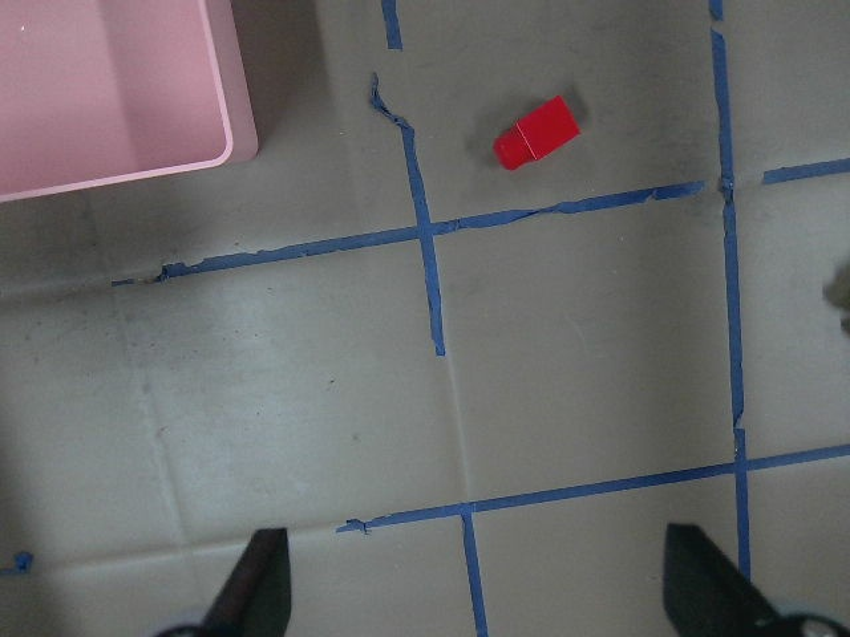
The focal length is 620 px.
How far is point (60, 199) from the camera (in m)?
0.47
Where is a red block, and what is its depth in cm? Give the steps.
Position in the image: (538, 130)
Edge pixels: (498, 160), (571, 112)
Span in the image = sqrt((571 - 498)^2 + (160 - 112)^2) = 87 px
Actual span ≈ 6.0 cm
Distance = focal length * actual span / span in the image = 620 * 6.0 / 87 = 42.8 cm
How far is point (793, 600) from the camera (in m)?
0.55
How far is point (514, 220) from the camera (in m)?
0.48
